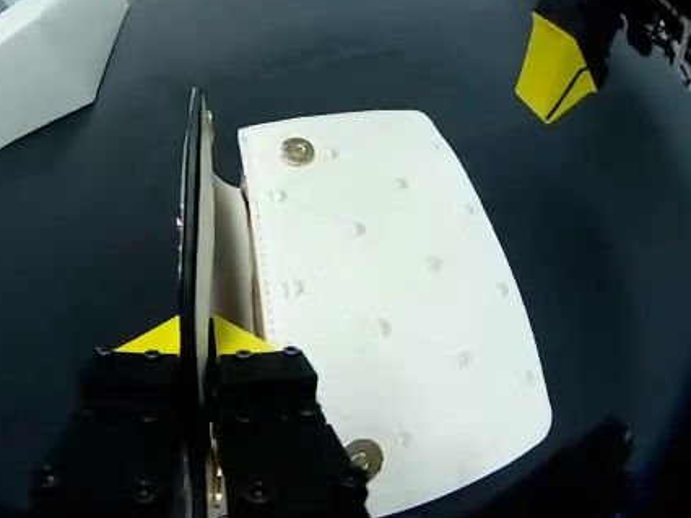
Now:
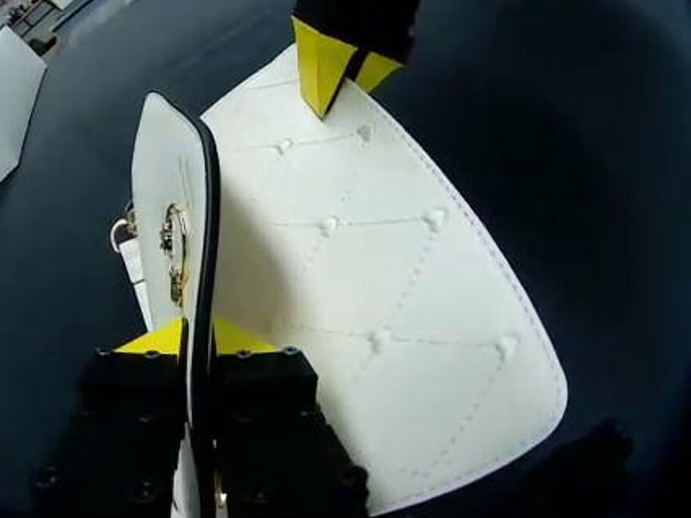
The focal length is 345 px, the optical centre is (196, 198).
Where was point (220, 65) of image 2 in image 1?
[339, 78]
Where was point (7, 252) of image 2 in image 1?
[67, 190]
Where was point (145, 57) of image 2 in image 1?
[254, 37]
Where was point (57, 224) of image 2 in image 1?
[140, 180]
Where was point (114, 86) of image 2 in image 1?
[217, 55]
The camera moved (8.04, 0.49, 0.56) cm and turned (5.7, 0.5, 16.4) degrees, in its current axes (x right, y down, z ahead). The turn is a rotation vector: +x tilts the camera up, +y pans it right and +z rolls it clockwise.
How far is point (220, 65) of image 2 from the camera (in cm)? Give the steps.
Same point in image 1: (339, 78)
Lens distortion: too large to triangulate
Depth by eye ≈ 30.9 cm
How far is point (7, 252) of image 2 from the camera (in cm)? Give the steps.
Same point in image 1: (67, 190)
Lens distortion: too large to triangulate
Depth by eye ≈ 34.6 cm
